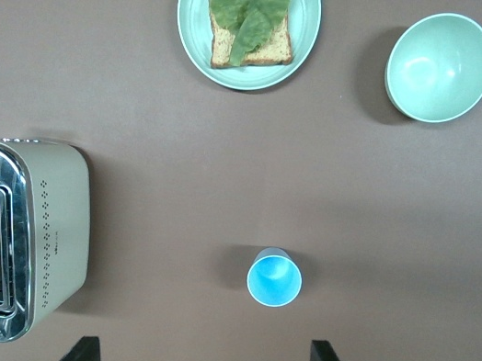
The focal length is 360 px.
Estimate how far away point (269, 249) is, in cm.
57.0
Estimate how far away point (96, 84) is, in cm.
54.2
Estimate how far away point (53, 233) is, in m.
0.461
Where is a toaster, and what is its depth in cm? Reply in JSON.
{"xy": [56, 231], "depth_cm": 46.6}
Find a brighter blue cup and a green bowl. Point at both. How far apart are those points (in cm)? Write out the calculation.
Brighter blue cup: pixel (273, 278), depth ≈ 57.2 cm
Green bowl: pixel (441, 65), depth ≈ 49.9 cm
Difference across the image ≈ 38.6 cm
Depth difference = 57.2 - 49.9 = 7.3 cm
Straight-line distance = √(difference across the image² + depth difference²) = √(38.6² + 7.3²) = 39.3 cm
